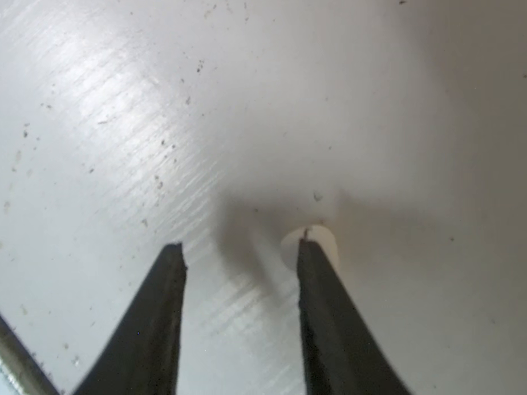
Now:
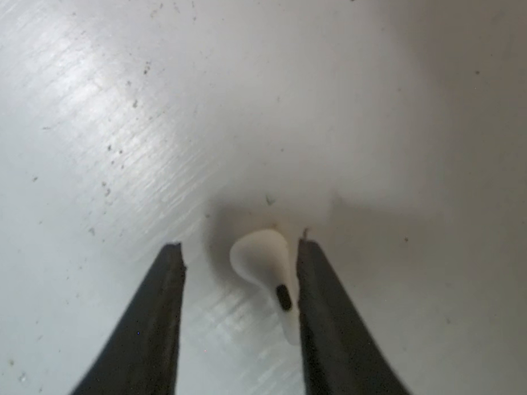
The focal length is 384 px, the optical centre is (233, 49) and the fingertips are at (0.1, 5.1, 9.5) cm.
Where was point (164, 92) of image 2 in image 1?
[216, 89]
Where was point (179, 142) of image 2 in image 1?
[230, 138]
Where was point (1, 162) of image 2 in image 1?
[60, 153]
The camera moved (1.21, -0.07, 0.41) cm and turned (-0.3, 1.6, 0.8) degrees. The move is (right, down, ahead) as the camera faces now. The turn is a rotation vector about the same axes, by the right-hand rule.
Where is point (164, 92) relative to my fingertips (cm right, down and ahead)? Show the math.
Match in image 1: (216, 89)
Lens distortion: small
With the camera's turn undone = (216, 89) rotated by (0.3, -1.6, -0.8) degrees = (206, 87)
Disparity in x = 206 − 164 = 42 px
Pixels from centre = 206 − 233 = -27 px
Depth = (focal length × move right − pixels from centre × move ahead) ÷ disparity = (384 × 1.21 − (-27) × 0.41) ÷ 42 = (464.64 − (-11.07)) ÷ 42 = 475.71 ÷ 42 = 11.3 cm
Right of the camera = (x − centre x) × depth ÷ focal length = (164 − 233) × 11.3 ÷ 384 = -2.0 cm
Down from the camera = (y − centre y) × depth ÷ focal length = (92 − 49) × 11.3 ÷ 384 = 1.3 cm
Offset = (right, down, depth) − fingertips = (-2.0, 1.3, 11.3) − (0.1, 5.1, 9.5) = (-2.1, -3.8, 1.8) cm
If I closed now, would that point be between the fingertips? no
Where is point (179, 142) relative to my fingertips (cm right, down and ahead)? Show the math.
Match in image 1: (230, 138)
Lens distortion: small
With the camera's turn undone = (230, 138) rotated by (0.3, -1.6, -0.8) degrees = (221, 136)
Disparity in x = 221 − 179 = 42 px
Pixels from centre = 221 − 233 = -12 px
Depth = (focal length × move right − pixels from centre × move ahead) ÷ disparity = (384 × 1.21 − (-12) × 0.41) ÷ 42 = (464.64 − (-4.92)) ÷ 42 = 469.56 ÷ 42 = 11.2 cm
Right of the camera ≈ -1.6 cm
Down from the camera ≈ 2.5 cm
Offset = (right, down, depth) − fingertips = (-1.6, 2.5, 11.2) − (0.1, 5.1, 9.5) = (-1.7, -2.6, 1.7) cm
If I closed now, would that point be between the fingertips? no
